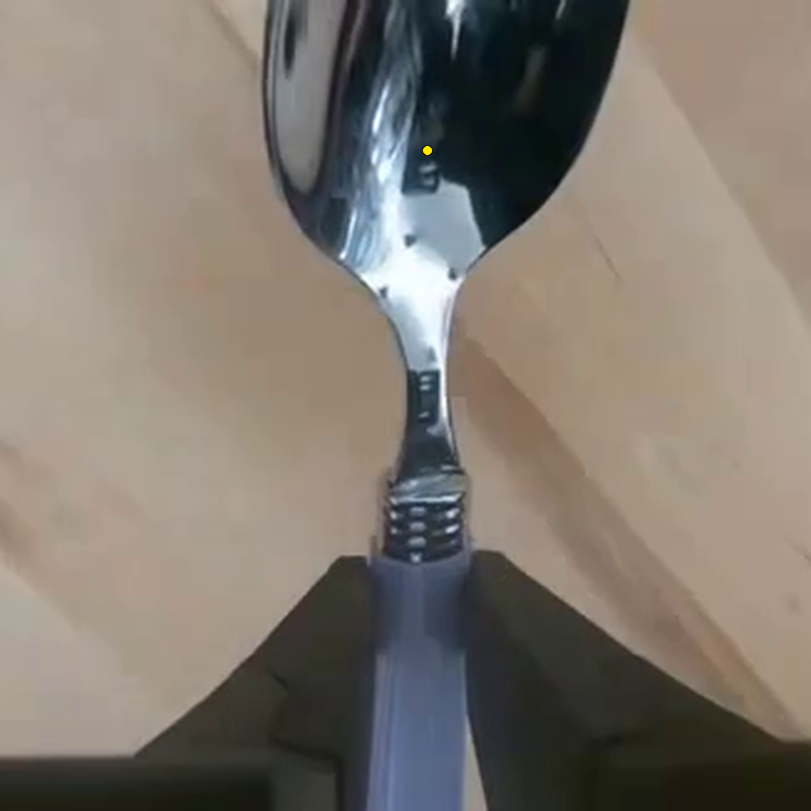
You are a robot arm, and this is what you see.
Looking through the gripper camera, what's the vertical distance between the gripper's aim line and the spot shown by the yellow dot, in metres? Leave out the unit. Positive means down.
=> -0.056
